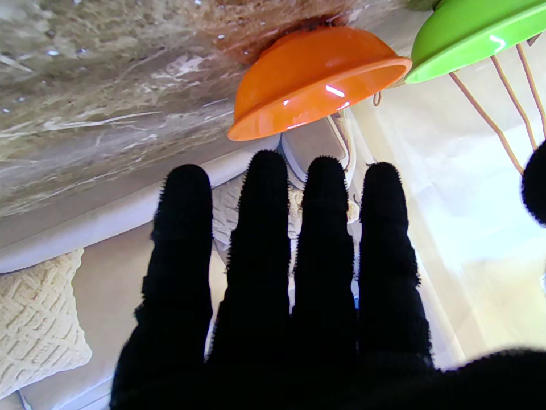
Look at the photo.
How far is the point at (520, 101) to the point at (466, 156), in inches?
8.1 in
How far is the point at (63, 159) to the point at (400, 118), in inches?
21.0 in
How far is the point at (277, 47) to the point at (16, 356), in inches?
21.8 in
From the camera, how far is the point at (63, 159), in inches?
12.8 in
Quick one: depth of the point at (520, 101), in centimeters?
62.0 cm
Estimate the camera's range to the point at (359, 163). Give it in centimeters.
54.5 cm
